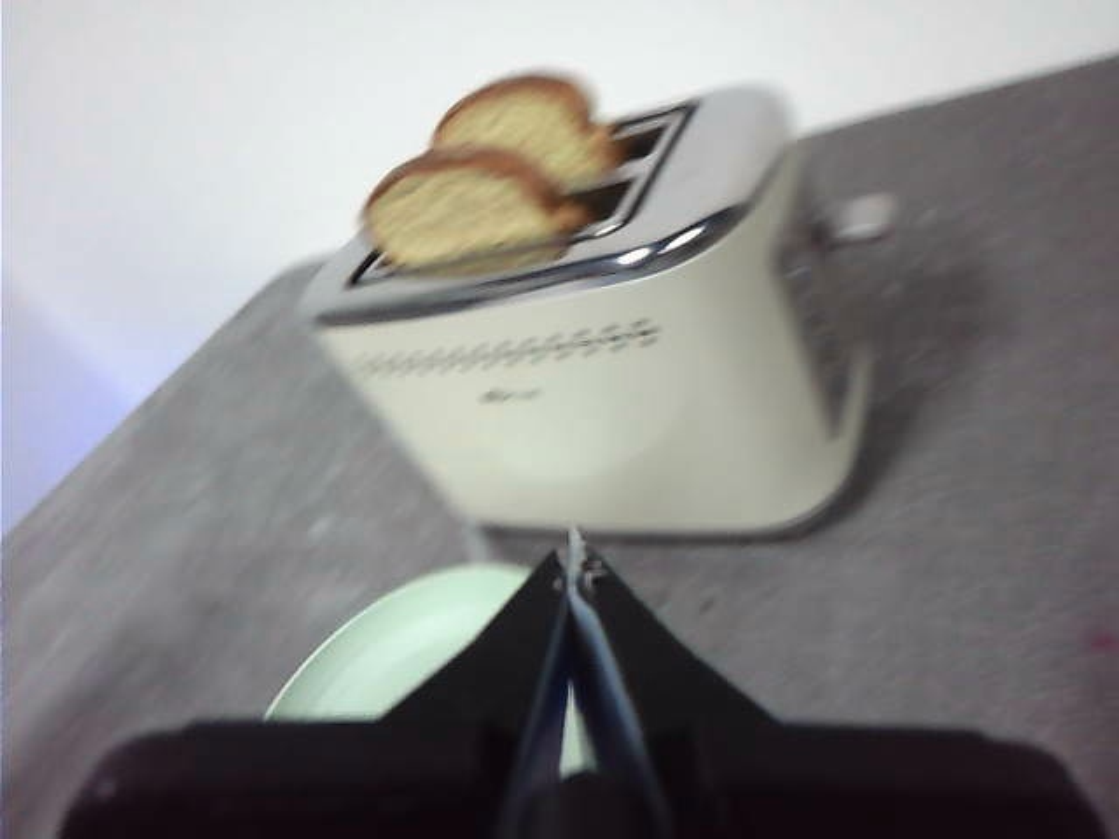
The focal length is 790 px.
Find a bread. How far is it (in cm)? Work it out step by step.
Pixel: (534, 117)
Opposite edges: (461, 101), (621, 152)
Span in pixels = sqrt((621 - 461)^2 + (152 - 101)^2) = 168 px
True span ≈ 8.4 cm
Depth = focal length * true span / span in pixels = 790 * 8.4 / 168 = 39.5 cm
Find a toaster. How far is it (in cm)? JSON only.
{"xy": [661, 376], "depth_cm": 32.6}
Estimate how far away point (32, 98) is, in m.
0.976
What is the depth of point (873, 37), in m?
0.659
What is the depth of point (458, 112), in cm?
39.2
